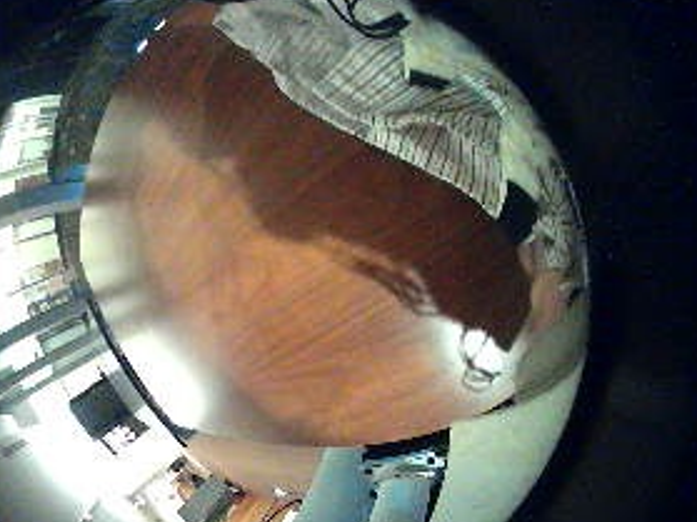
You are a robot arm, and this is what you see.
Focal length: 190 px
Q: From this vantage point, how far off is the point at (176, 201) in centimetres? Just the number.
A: 11.7
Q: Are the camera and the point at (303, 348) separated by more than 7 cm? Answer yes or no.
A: Yes
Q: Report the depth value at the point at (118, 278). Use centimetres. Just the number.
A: 14.6
